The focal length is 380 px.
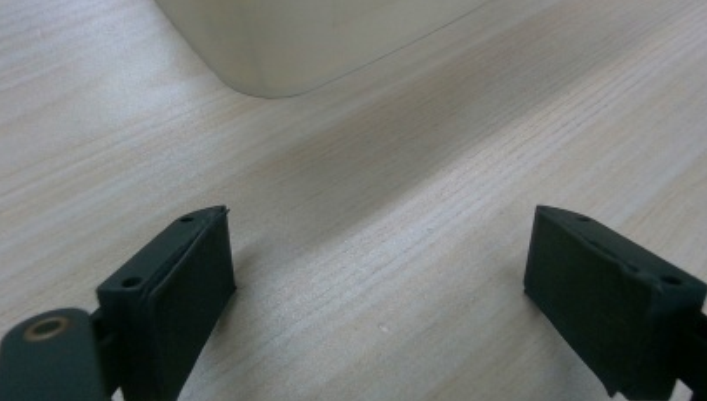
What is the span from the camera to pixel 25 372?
0.049 m

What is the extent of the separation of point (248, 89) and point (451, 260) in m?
0.094

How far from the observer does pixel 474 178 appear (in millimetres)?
130

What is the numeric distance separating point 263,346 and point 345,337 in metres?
0.022

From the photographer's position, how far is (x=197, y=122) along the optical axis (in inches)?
5.35

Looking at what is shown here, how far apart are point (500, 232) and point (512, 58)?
81 mm

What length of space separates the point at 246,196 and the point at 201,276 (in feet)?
0.162

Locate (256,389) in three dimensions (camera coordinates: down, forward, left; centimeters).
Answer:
(4.9, 9.7, 2.5)

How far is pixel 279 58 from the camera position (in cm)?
12.4

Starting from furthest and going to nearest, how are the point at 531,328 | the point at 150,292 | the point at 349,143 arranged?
the point at 349,143
the point at 531,328
the point at 150,292

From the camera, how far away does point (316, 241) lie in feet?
0.383

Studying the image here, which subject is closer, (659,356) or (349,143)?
(659,356)

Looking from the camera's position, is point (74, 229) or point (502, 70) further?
point (502, 70)

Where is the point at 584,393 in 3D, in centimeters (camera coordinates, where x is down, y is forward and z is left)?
(5.1, 10.0, -6.1)

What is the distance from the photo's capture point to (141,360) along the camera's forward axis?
6.2 cm

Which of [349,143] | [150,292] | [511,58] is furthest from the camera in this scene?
[511,58]

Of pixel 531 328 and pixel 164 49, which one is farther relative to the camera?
pixel 164 49

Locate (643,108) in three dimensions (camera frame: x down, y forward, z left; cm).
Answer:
(-3.6, 14.8, -11.4)

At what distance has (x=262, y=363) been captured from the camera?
100 mm

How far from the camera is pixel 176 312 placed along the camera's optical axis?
0.222 feet

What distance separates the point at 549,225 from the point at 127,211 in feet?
0.395

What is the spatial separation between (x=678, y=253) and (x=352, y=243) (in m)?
0.104

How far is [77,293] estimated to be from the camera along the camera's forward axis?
0.106 m
